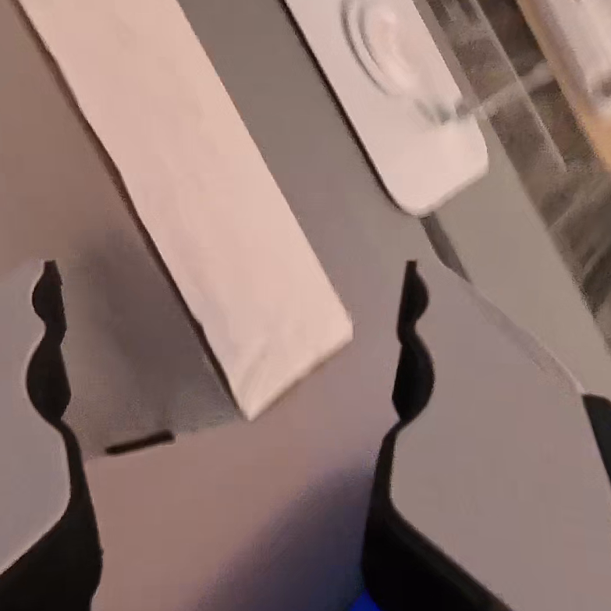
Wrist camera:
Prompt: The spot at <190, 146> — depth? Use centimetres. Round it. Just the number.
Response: 16

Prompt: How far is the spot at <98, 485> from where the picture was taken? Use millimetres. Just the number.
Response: 229

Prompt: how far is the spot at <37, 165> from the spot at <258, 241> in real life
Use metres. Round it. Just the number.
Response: 0.06

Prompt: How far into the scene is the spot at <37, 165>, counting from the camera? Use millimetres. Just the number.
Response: 161

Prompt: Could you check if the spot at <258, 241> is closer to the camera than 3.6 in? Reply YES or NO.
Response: NO

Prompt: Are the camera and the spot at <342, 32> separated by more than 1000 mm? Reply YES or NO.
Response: NO

